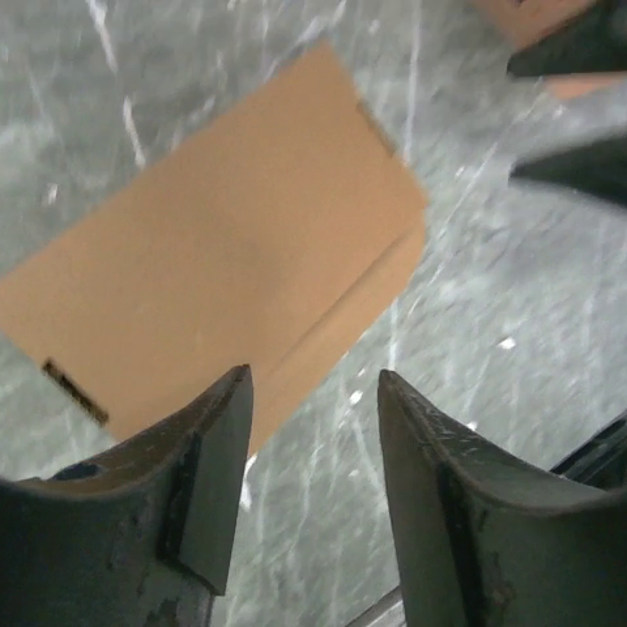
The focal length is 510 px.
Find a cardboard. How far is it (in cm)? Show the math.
Position in the image: (257, 248)
Opposite edges: (78, 401), (402, 162)
Size in the image = sqrt((402 - 78)**2 + (401 - 162)**2) = 403 px
Real size ~ 17.8 cm
Distance = focal length * real size / size in the image = 510 * 17.8 / 403 = 22.5 cm
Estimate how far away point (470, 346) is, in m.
0.363
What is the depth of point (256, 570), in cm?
27.9
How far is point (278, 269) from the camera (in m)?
0.217
